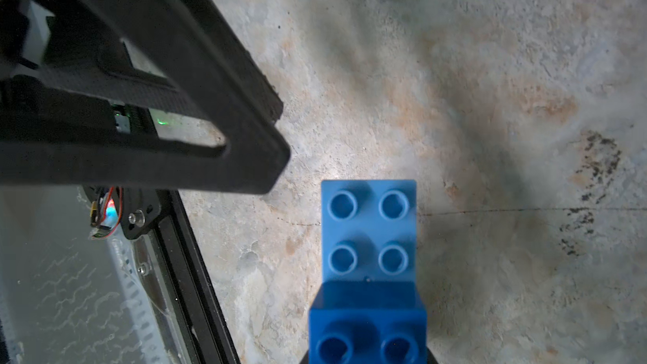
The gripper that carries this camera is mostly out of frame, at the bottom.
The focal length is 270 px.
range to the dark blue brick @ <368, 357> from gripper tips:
0.03 m.
